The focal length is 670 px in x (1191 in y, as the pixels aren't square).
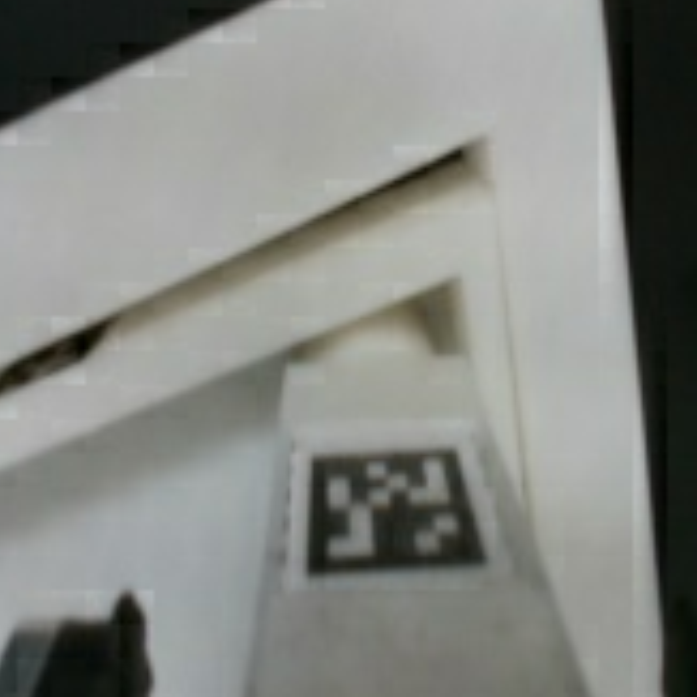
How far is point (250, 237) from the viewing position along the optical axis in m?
0.111

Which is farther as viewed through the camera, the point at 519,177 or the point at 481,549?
the point at 519,177

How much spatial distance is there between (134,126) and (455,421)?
5.7cm

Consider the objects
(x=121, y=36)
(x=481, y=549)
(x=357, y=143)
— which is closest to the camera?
(x=481, y=549)

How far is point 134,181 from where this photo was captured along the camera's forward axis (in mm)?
109

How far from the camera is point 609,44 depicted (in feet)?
0.440

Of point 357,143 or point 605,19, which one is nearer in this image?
point 357,143

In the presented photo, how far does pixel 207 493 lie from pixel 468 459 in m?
0.073

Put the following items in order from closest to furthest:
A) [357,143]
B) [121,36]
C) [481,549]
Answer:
[481,549]
[357,143]
[121,36]

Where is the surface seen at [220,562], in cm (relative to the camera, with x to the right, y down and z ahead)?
(-2.7, 2.6, 14.7)

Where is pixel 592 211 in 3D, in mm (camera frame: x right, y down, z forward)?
(40, -13, 110)

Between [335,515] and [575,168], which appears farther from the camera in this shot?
[575,168]

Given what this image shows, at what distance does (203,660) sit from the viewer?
15.0 centimetres

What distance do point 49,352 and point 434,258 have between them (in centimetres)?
6.6

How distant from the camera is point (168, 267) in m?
0.111

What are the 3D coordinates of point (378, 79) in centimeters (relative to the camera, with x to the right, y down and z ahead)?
(0.5, -2.4, 10.7)

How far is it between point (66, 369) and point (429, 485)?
6.5 centimetres

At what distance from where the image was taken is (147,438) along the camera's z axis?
14.3cm

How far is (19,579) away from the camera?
147 millimetres

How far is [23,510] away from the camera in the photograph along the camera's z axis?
145 millimetres

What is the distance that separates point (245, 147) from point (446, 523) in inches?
1.99

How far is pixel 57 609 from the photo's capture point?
0.148 m

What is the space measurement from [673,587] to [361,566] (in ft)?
0.350
